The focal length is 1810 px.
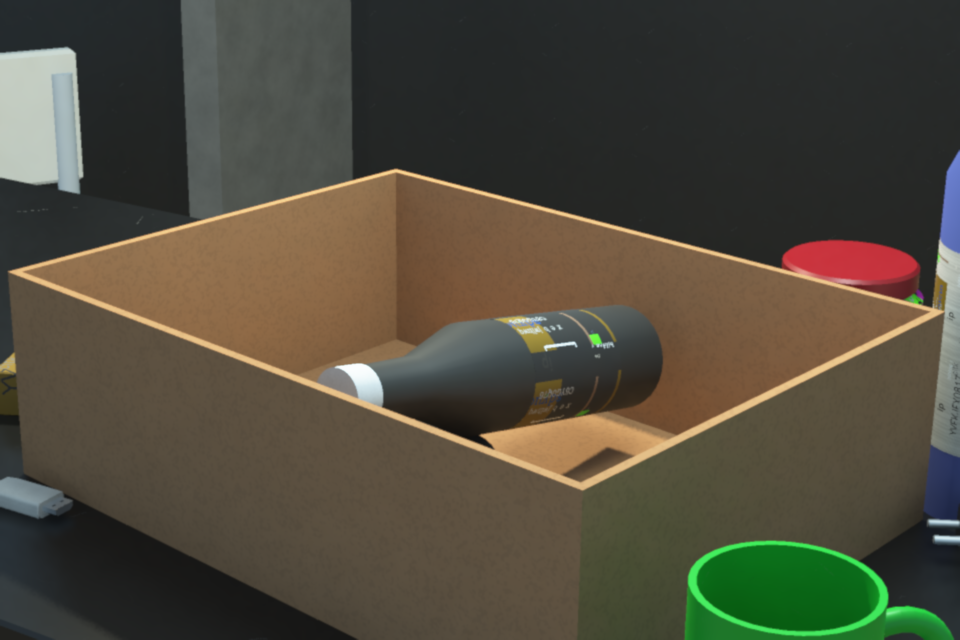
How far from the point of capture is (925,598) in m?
0.898

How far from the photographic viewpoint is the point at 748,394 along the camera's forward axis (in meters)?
1.033

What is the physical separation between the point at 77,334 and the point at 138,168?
3.398 m

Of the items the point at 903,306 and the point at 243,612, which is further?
the point at 903,306

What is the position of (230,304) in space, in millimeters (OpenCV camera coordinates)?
(-152, -9, 1101)

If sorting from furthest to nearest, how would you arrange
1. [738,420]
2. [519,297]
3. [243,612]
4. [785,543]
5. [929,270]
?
[929,270]
[519,297]
[243,612]
[738,420]
[785,543]

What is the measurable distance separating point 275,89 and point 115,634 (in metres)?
2.162

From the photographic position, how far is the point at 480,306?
45.73 inches

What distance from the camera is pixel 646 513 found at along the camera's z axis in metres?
0.770

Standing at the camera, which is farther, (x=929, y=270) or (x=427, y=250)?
(x=929, y=270)

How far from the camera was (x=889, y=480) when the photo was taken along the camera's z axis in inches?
36.96

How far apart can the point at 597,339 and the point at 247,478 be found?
21.7cm

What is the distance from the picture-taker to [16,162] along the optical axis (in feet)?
7.862

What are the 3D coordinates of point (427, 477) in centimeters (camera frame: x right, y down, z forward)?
(-2.3, 6.9, 79.1)

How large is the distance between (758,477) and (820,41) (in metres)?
3.025

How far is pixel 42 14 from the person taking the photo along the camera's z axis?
421.3 centimetres

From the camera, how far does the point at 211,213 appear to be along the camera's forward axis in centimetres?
290.0
